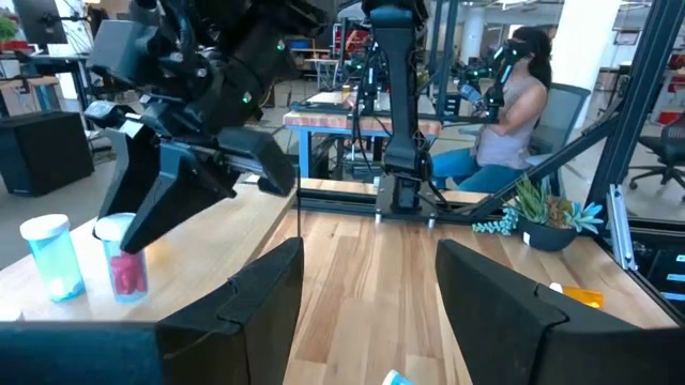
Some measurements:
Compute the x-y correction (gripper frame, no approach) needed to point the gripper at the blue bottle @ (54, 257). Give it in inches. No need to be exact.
Left by 9 inches; down by 3 inches

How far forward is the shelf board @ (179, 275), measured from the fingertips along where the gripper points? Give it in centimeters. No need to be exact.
16 centimeters

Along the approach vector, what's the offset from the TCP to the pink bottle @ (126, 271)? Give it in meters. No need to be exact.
0.11 meters

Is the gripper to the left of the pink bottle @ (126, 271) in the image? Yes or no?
No

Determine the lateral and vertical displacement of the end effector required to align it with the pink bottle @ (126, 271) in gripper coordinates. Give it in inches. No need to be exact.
Left by 6 inches; down by 3 inches

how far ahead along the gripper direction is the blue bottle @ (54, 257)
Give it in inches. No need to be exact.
5 inches

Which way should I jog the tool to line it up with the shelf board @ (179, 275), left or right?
Left

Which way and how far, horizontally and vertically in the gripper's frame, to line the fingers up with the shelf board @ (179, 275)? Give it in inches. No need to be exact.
Left by 6 inches; down by 4 inches

